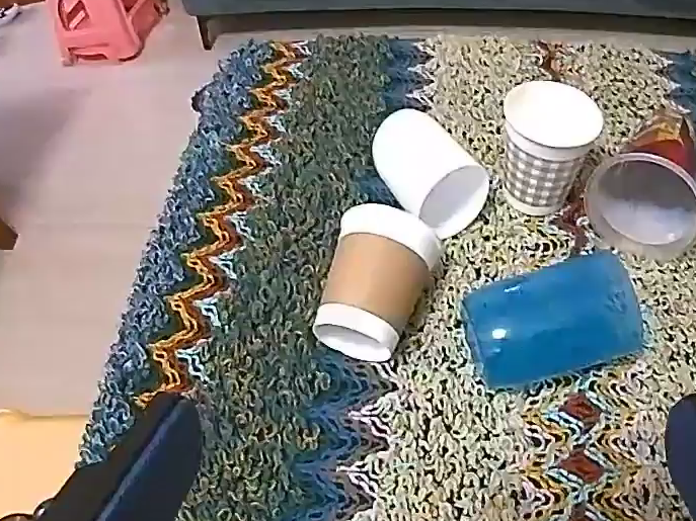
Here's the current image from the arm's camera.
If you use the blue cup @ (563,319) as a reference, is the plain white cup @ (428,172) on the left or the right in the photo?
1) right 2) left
2) left
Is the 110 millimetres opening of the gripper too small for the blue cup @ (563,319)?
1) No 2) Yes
1) No
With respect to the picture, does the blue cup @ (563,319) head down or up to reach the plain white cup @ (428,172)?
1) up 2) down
1) up
